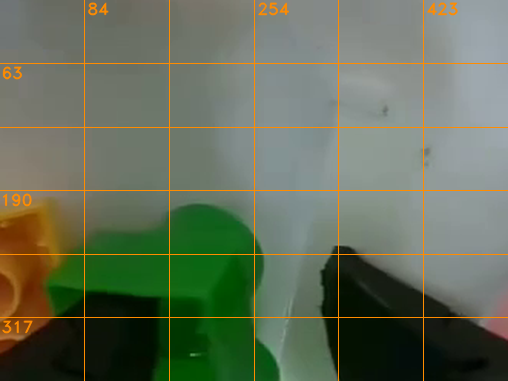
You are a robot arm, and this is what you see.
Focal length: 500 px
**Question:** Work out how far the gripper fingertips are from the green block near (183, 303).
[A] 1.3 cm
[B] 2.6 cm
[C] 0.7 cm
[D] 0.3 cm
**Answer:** [B] 2.6 cm

